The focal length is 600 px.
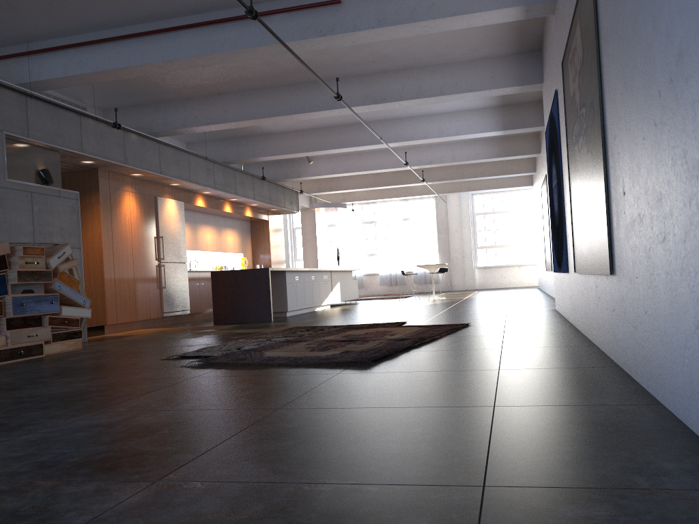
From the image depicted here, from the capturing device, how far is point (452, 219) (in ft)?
77.5

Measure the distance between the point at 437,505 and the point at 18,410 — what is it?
2.93m

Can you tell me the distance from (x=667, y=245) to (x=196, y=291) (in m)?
11.3

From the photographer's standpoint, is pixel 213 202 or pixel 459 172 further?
pixel 459 172

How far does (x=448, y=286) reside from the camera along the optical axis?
23.8 metres

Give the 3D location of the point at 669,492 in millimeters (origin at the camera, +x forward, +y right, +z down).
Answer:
(1686, 821, 608)

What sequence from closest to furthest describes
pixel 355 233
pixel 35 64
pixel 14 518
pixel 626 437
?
pixel 14 518, pixel 626 437, pixel 35 64, pixel 355 233

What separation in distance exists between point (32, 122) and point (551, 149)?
6.89 meters

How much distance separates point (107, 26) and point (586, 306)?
653cm

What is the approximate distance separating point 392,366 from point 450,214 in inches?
775

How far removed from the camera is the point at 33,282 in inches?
264

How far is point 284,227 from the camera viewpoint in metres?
25.1

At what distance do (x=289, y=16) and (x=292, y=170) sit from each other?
9.26 m

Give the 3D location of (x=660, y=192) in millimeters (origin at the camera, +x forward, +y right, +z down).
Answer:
(2555, 1205, -349)

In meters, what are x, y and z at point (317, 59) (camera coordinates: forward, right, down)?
(9.00, -0.87, -3.22)

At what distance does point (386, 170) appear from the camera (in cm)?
1590

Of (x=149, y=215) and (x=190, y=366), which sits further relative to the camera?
(x=149, y=215)

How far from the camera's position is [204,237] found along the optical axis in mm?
14235

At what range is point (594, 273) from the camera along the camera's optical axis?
15.0ft

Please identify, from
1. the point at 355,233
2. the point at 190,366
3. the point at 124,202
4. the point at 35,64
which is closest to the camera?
the point at 190,366

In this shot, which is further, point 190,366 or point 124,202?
point 124,202

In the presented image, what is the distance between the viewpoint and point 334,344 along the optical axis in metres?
5.89

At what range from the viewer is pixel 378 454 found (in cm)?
222
